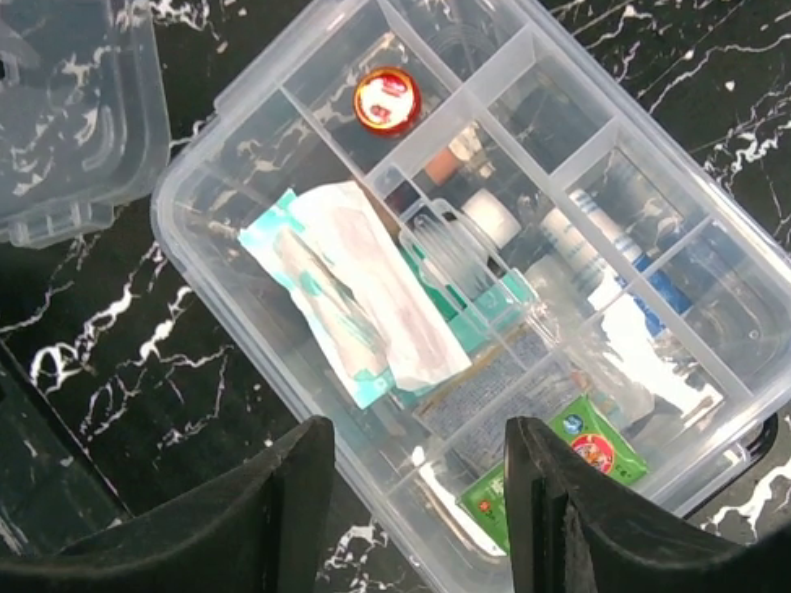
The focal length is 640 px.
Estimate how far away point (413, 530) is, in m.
0.22
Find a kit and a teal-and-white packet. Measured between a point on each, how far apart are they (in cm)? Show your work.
Kit: at (257, 155), depth ≈ 25.1 cm
Teal-and-white packet: at (351, 293), depth ≈ 24.0 cm
Offset across the image ≈ 6.8 cm
Depth offset = 25.1 − 24.0 = 1.1 cm
Distance = √(offset across the image² + depth offset²) = √(6.8² + 1.1²) = 6.9 cm
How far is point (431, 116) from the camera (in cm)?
22.0
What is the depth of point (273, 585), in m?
0.10
